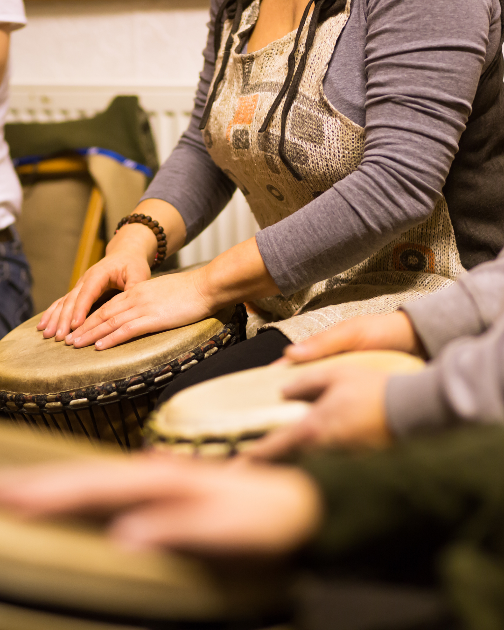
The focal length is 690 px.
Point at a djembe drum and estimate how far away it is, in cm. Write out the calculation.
Location: (248, 403)
Opposite edges: (149, 437), (417, 358)
Size in pixels = √((417 − 149)² + (437 − 358)²) = 279 px
Physical size ≈ 23.1 cm
Depth = focal length × physical size ÷ size in pixels = 690 × 23.1 ÷ 279 = 57.1 cm
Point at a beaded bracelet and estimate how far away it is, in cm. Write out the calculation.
Location: (156, 231)
Opposite edges: (131, 214), (165, 255)
Size in pixels = √((165 − 131)² + (255 − 214)²) = 53 px
Physical size ≈ 7.3 cm
Depth = focal length × physical size ÷ size in pixels = 690 × 7.3 ÷ 53 = 95.0 cm
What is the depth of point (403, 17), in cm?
71.0
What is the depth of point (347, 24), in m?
0.767
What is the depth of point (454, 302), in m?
0.591
